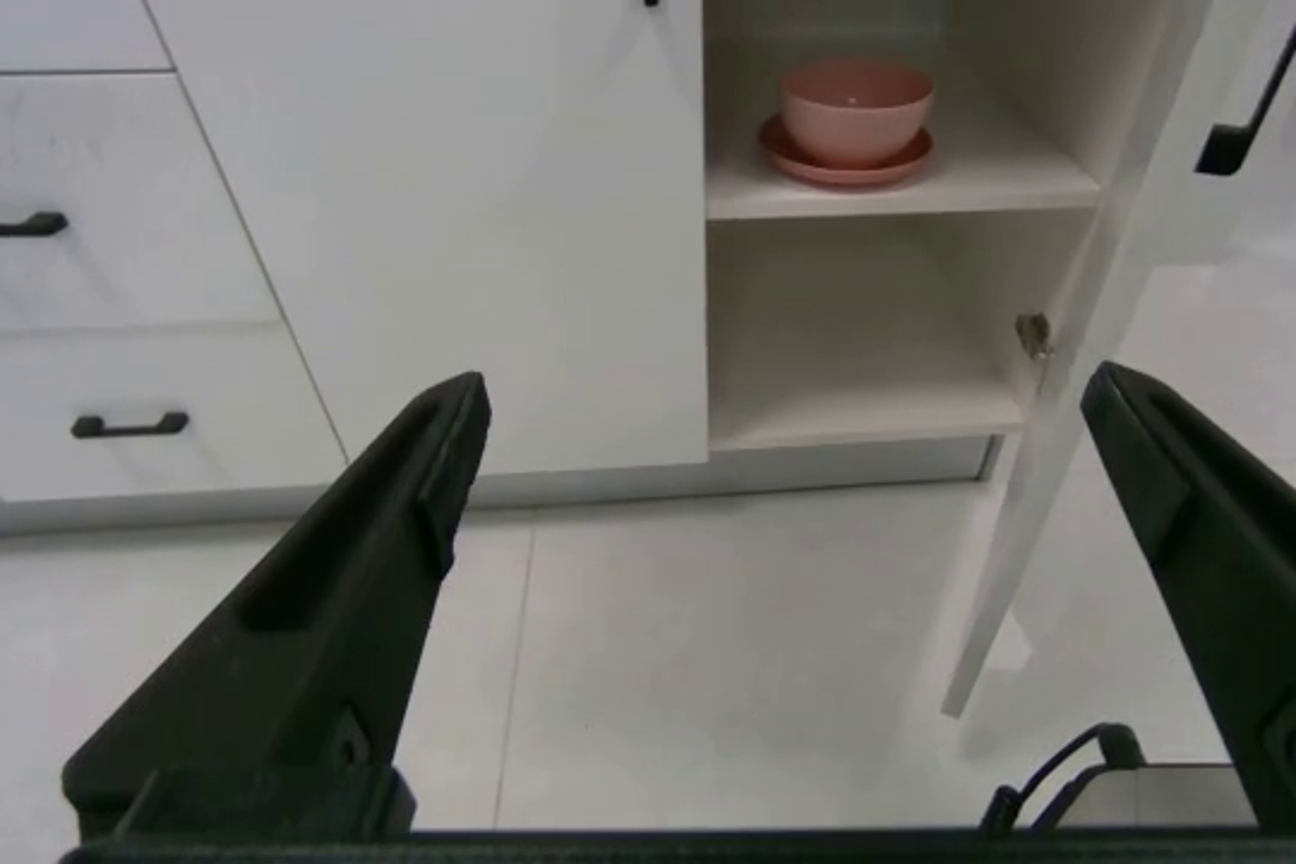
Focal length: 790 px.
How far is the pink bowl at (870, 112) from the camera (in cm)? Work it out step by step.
True size: about 12.9 cm
Opposite edges: (783, 112), (927, 112)
Apparent size = 927 - 783 = 144 px
Depth = focal length * true size / apparent size = 790 * 12.9 / 144 = 70.8 cm
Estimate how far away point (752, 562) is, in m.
0.90
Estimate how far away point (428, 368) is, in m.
0.76
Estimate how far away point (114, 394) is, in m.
0.75
